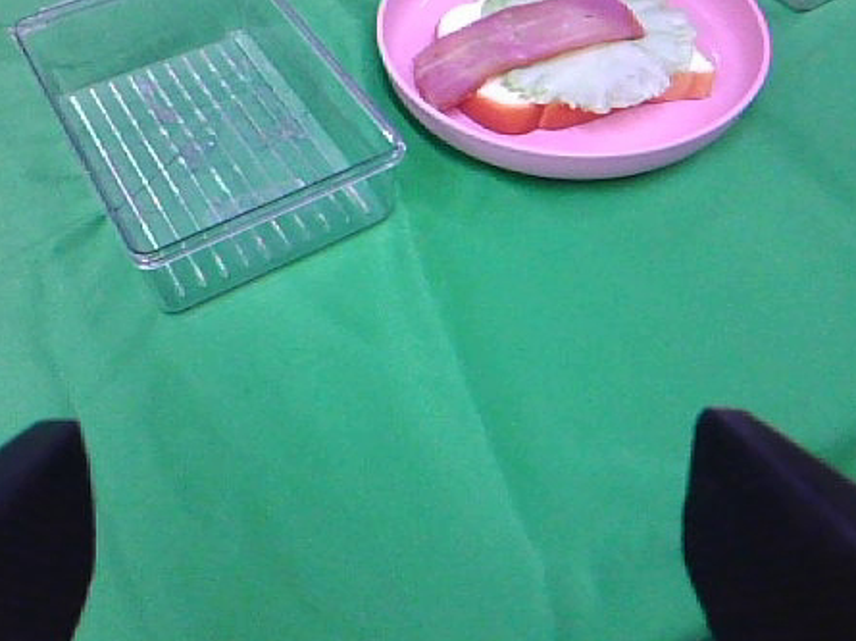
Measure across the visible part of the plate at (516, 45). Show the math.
Physical span ≈ 20.8 cm
Endpoints: (379, 45), (770, 45)
Span in the image = 770 - 379 = 391 px
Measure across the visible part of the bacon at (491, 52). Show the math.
Physical span ≈ 12.1 cm
Endpoints: (416, 81), (623, 3)
Span in the image = sqrt((623 - 416)^2 + (81 - 3)^2) = 221 px
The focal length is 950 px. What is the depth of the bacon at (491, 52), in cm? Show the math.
Distance from the camera = focal length * physical span / span in the image = 950 * 12.1 / 221 = 52.0 cm
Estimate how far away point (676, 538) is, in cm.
36.6
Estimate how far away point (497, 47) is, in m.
0.506
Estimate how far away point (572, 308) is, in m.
0.435
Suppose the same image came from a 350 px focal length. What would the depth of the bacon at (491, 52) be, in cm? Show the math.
Distance from the camera = focal length * physical span / span in the image = 350 * 12.1 / 221 = 19.2 cm
